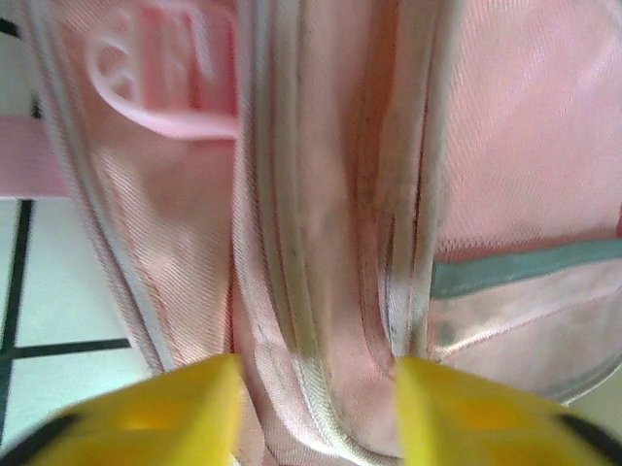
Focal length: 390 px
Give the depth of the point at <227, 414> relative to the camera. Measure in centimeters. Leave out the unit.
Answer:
7.9
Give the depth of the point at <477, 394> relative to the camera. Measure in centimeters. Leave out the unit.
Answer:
7.2
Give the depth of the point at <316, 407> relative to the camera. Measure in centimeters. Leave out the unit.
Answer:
10.6
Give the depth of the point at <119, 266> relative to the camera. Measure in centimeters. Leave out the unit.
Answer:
10.2
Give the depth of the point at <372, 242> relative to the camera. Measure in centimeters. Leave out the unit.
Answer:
11.0
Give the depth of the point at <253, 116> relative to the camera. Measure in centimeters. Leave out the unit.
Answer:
9.0
